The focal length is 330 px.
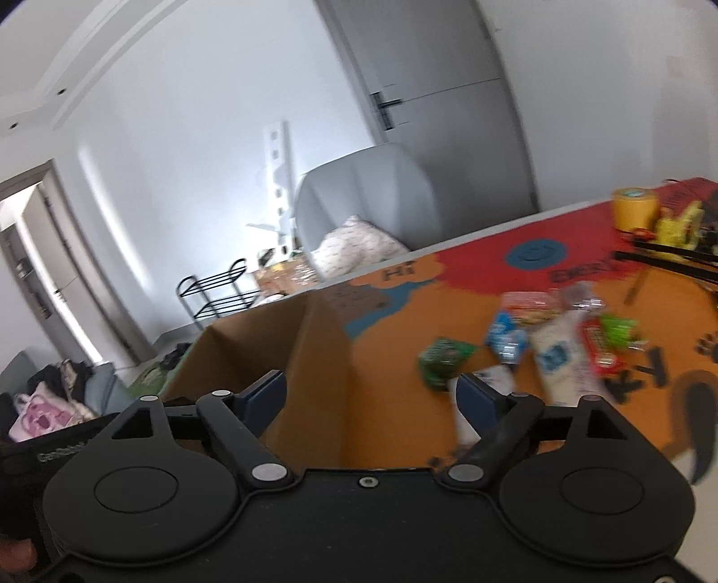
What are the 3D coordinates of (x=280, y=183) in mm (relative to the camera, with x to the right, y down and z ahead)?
(-525, -671, 1868)

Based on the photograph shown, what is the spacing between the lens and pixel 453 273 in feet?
1.60

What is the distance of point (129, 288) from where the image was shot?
2417 mm

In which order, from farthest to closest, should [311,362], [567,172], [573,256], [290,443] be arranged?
[567,172]
[573,256]
[311,362]
[290,443]

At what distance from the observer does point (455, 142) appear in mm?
1789

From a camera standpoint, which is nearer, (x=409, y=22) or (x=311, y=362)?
(x=311, y=362)

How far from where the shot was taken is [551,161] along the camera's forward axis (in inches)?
58.04

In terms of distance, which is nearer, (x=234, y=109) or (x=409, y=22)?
(x=409, y=22)

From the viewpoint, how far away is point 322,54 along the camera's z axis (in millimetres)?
1565

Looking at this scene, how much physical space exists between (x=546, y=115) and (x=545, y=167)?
14.16 inches

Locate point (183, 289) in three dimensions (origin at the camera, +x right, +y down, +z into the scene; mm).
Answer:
(-1467, -56, 2375)

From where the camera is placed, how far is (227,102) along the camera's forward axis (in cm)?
171.6

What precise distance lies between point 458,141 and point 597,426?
2.02 metres

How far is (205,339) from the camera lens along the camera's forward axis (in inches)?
14.45

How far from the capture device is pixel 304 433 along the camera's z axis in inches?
8.97

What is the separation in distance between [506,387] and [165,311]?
300.2 cm

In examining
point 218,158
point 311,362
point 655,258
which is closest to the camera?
point 311,362

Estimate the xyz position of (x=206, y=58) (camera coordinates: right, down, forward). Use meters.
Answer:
(-1.039, -1.527, 1.555)

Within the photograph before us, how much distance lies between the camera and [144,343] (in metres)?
2.51

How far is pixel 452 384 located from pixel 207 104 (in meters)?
2.23

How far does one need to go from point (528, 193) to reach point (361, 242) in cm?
142.5

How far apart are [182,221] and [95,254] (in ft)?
3.27

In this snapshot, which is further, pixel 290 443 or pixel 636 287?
pixel 636 287
